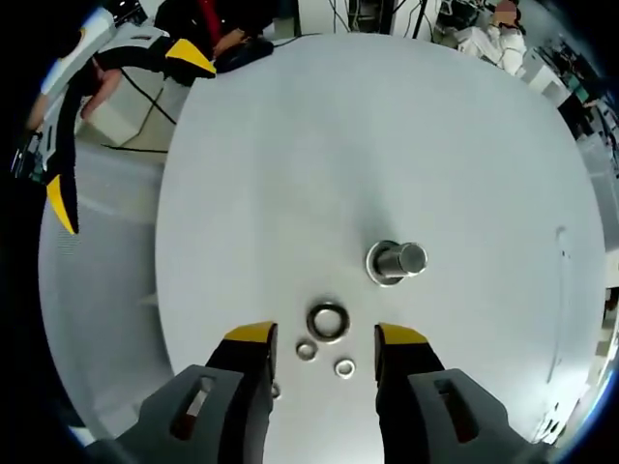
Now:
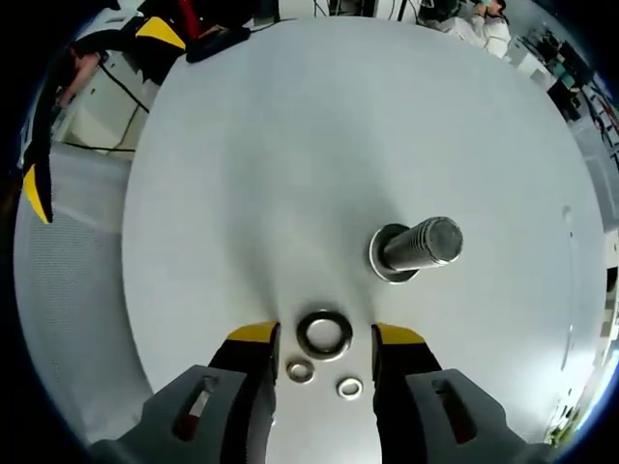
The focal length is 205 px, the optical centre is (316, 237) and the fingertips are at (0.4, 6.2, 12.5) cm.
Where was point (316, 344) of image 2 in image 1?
[321, 329]
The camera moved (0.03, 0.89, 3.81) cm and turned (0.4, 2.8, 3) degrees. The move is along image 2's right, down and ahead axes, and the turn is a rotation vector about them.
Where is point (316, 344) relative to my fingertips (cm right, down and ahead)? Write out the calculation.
Match in image 1: (321, 329)
Lens distortion: too large to triangulate
Depth by eye ≈ 12.0 cm
Right of the camera ≈ 0.0 cm
Down from the camera ≈ 6.9 cm
Offset = (right, down, depth) - fingertips = (0.0, 6.9, 12.0) - (0.4, 6.2, 12.5) = (-0.4, 0.7, -0.5) cm
Between the fingers? yes
